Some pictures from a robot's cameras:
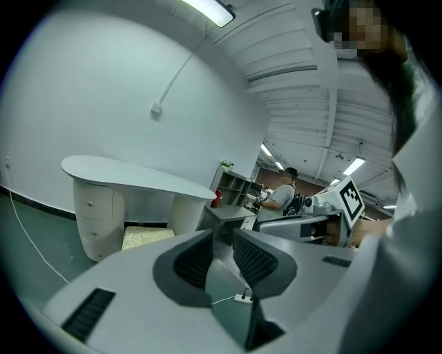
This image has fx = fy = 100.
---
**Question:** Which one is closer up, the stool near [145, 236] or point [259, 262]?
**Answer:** point [259, 262]

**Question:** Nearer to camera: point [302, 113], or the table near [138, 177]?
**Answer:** the table near [138, 177]

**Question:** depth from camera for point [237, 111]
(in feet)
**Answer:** approx. 4.7 feet

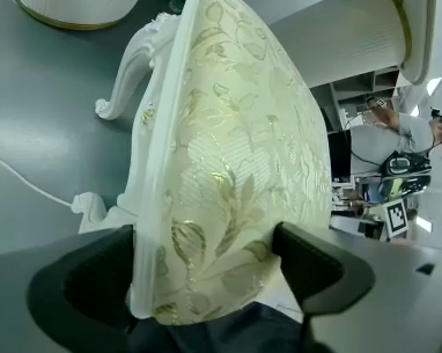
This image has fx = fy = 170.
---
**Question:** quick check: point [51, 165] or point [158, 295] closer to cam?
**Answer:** point [158, 295]

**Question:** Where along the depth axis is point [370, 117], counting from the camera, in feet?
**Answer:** approx. 3.9 feet

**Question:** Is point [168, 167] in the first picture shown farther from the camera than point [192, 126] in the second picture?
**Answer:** yes

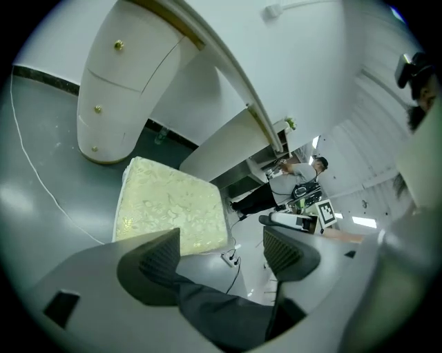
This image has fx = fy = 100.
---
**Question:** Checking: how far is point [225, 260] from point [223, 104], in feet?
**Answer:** approx. 4.4 feet

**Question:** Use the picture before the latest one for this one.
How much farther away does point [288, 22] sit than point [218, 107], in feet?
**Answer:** approx. 1.1 feet

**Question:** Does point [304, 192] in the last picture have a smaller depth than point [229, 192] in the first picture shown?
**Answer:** yes

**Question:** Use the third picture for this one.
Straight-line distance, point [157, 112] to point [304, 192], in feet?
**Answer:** approx. 5.6 feet

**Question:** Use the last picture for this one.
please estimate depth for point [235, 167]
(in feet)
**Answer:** approx. 4.2 feet

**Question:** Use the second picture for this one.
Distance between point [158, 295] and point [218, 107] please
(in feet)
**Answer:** approx. 0.4 feet

